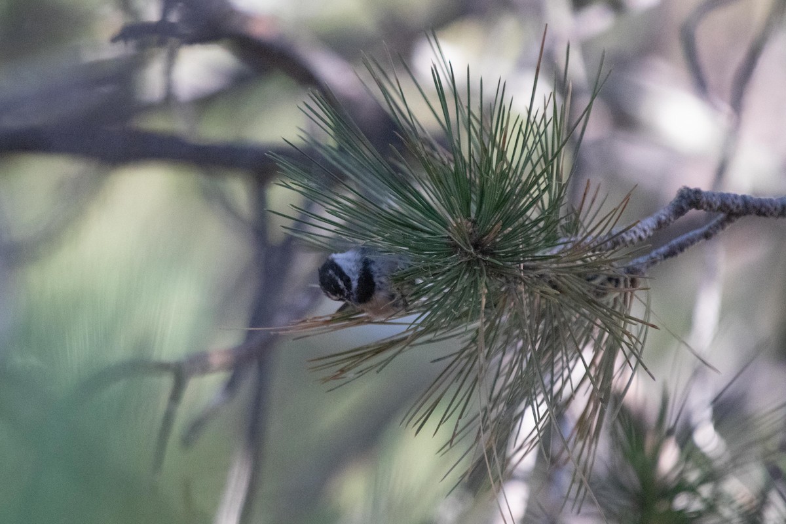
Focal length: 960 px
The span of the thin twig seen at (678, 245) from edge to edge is 9 millimetres.
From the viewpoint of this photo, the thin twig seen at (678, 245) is 566 millimetres away.
